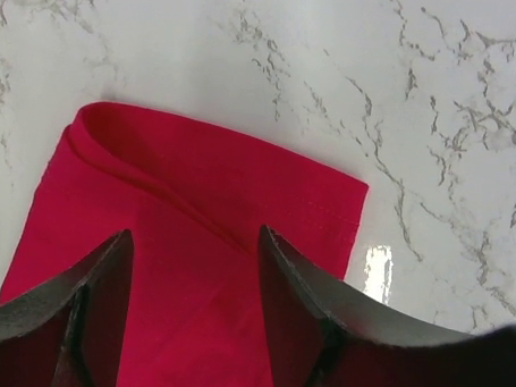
* **the cloth at column 195, row 186 distance from fingertips:** 2.3 centimeters
